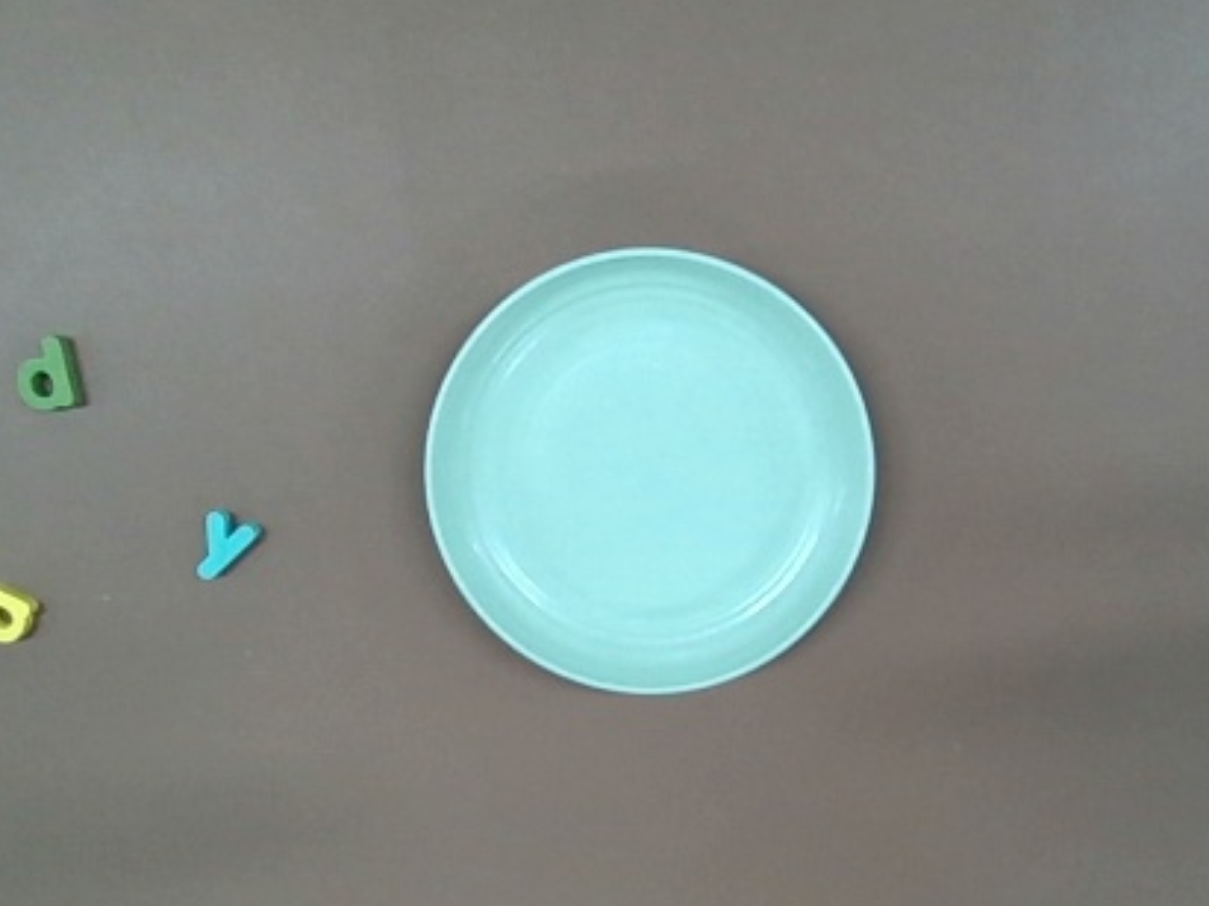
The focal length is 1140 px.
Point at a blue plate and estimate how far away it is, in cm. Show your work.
Position in the image: (648, 466)
Opposite edges: (428, 470), (872, 470)
Apparent size = 872 - 428 = 444 px
Actual size ≈ 19.7 cm
Depth = focal length · actual size / apparent size = 1140 · 19.7 / 444 = 50.6 cm
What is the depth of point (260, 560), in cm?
53.9
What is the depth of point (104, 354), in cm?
51.8
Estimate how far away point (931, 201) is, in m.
0.501
